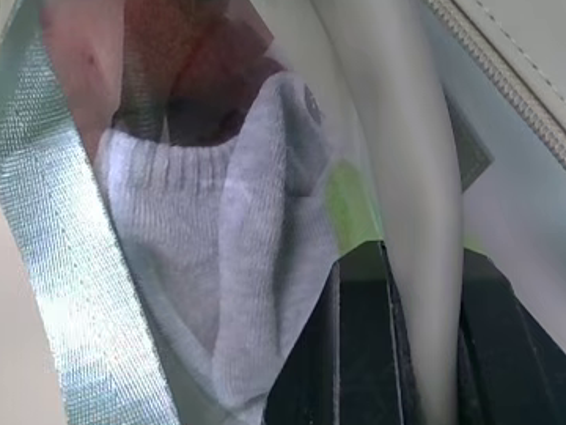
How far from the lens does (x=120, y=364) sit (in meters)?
0.121

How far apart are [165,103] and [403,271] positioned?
0.337 ft

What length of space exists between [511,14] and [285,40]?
0.132 ft

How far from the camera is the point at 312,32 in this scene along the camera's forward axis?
0.102m

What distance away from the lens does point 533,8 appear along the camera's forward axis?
93mm

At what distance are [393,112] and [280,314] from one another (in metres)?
0.065

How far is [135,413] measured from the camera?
0.381 feet

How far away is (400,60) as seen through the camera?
0.252ft

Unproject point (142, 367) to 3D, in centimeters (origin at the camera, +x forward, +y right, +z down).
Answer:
(12.0, -2.6, 2.9)

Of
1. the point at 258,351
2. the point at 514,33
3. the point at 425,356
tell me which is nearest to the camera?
the point at 425,356

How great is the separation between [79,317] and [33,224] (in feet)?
0.076

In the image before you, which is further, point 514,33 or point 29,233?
point 29,233

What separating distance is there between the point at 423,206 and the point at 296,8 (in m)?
0.048

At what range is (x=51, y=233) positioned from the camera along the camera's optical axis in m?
0.133

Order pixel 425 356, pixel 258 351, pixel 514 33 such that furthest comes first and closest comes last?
pixel 258 351 → pixel 514 33 → pixel 425 356

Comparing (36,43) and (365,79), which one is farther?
(36,43)

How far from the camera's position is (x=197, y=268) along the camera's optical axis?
14.0 centimetres

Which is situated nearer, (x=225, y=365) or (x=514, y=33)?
(x=514, y=33)

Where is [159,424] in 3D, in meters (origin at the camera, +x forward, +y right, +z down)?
(0.115, -0.022, 0.039)

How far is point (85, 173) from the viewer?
135mm

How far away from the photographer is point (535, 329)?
0.212 ft

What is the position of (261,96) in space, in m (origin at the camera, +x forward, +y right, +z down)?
(0.145, -0.005, -0.027)
